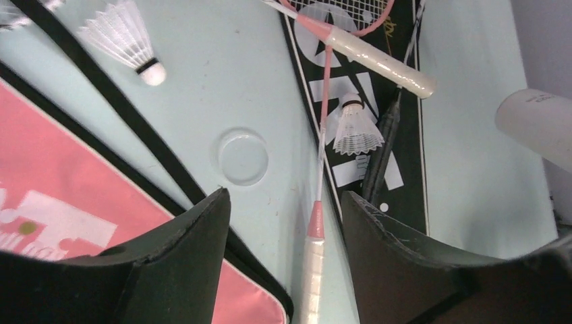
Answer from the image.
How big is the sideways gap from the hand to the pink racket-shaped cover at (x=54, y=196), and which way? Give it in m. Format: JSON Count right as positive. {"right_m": -0.218}
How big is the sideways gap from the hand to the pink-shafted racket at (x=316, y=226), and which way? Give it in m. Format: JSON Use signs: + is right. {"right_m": 0.037}
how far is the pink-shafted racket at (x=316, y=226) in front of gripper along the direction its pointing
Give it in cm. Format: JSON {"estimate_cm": 8.5}
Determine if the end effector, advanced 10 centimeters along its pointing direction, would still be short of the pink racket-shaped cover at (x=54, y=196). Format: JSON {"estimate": false}
